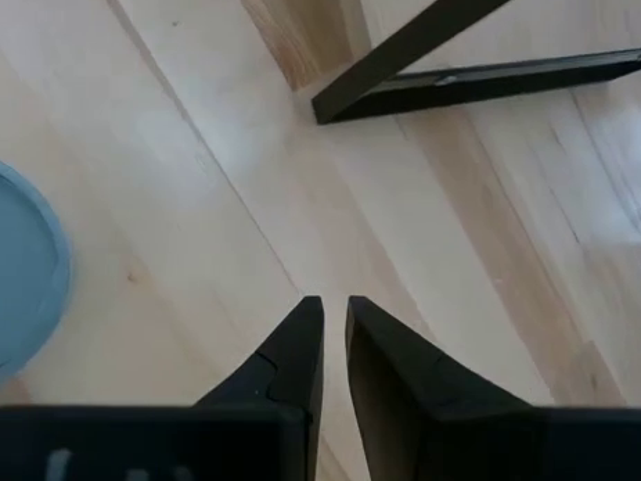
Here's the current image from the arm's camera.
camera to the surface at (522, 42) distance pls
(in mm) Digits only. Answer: 185
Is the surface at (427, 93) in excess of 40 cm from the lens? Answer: no
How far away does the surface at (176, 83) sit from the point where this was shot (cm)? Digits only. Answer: 17
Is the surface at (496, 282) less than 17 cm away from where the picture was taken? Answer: no
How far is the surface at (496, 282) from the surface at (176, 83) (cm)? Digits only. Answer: 18
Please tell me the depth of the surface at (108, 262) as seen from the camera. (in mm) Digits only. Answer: 150
